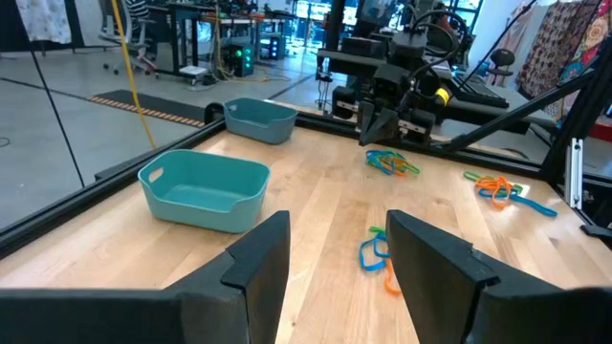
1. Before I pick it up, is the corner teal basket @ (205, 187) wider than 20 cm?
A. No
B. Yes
A. No
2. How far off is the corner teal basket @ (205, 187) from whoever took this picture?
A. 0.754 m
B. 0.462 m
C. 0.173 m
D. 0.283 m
B. 0.462 m
